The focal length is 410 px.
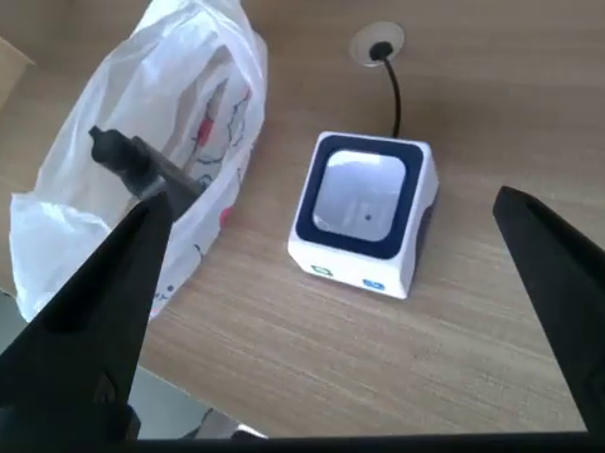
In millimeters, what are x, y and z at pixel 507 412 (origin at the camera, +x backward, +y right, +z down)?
(-292, 145, 132)

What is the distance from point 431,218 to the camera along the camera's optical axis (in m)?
0.365

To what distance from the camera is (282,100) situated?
474 millimetres

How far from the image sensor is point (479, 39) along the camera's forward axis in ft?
1.395

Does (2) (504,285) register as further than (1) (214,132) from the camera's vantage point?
No

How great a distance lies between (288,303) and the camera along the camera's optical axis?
1.215 ft

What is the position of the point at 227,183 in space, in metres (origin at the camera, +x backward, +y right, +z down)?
(-0.406, -0.074, -0.043)

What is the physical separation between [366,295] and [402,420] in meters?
0.100

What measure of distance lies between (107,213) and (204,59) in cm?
20.4

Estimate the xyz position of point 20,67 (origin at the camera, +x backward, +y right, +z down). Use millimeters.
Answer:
(-658, -459, -260)

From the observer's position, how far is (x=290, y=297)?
1.220 feet

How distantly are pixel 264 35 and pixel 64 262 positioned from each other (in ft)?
1.186

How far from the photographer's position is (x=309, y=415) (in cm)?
32.9

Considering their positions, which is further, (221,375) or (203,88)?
(203,88)

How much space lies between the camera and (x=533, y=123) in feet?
1.224

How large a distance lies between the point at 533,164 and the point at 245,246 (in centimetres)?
27.3

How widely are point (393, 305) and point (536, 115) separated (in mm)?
219

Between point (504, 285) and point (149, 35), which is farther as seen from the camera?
point (149, 35)

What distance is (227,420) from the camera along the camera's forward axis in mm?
352

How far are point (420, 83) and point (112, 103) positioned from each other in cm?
33.4

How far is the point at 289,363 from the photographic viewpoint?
349mm
